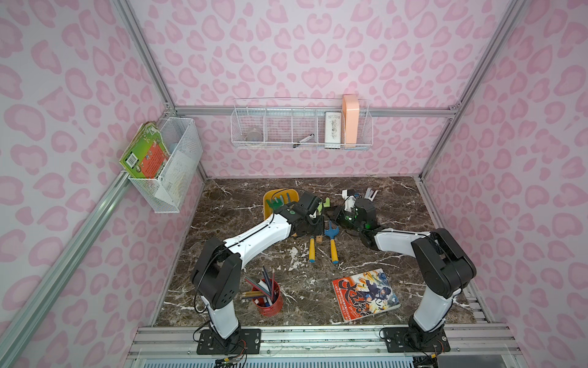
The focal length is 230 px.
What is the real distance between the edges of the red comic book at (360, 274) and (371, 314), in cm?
13.9
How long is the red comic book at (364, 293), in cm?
22.0
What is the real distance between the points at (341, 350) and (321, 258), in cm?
31.9
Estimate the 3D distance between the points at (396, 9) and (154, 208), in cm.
104.3
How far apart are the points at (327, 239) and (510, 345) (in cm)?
68.6
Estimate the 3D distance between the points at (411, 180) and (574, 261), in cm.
69.1
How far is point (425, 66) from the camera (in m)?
0.863
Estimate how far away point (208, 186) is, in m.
1.207
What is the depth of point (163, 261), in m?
0.934
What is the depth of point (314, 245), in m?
0.965
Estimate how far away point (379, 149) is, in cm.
115.0
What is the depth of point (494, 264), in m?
0.835
